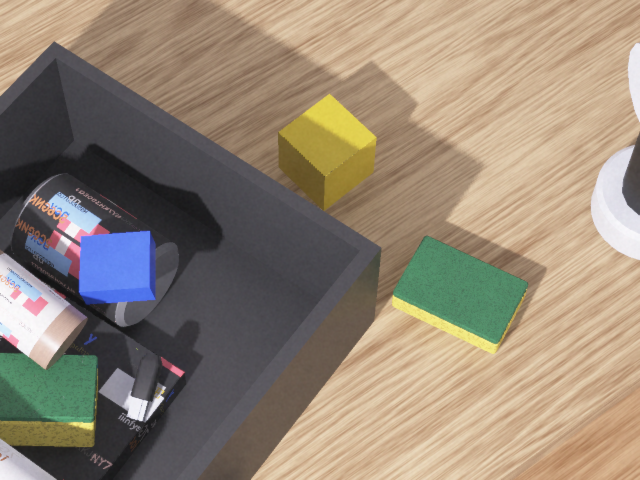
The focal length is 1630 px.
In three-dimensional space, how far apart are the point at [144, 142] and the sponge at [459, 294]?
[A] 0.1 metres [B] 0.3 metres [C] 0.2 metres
B
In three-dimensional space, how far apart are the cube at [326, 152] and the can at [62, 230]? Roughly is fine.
0.2 metres
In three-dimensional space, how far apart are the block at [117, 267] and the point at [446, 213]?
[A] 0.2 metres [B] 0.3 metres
B
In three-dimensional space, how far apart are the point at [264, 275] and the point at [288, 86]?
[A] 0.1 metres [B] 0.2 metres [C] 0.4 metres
B
